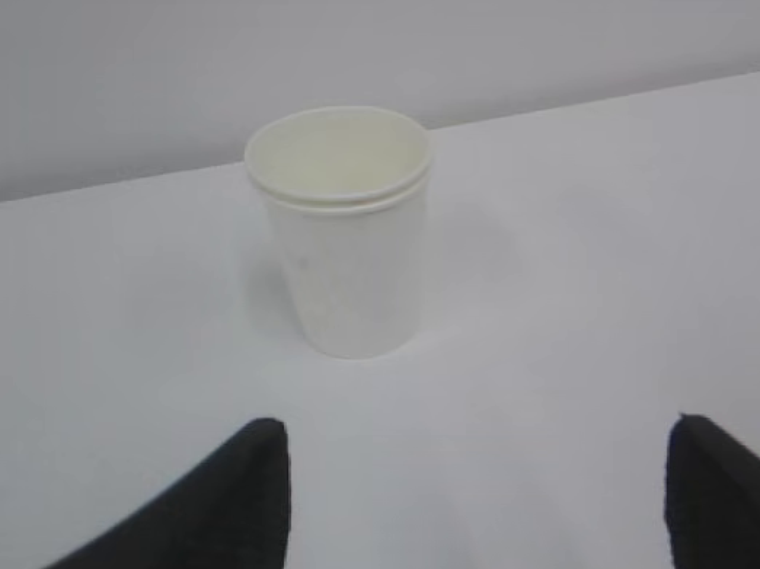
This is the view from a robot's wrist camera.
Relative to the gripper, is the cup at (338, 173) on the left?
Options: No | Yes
Yes
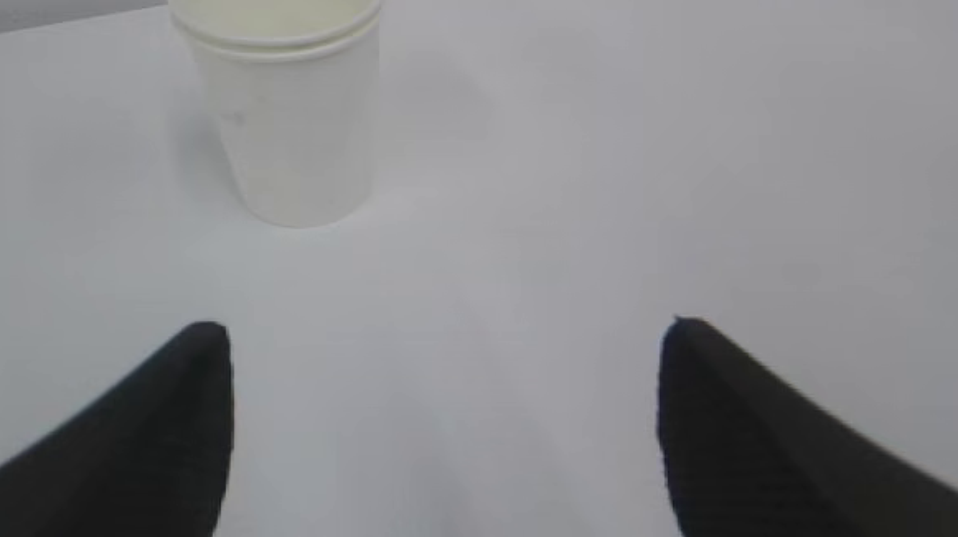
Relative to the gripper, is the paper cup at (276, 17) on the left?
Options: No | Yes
Yes
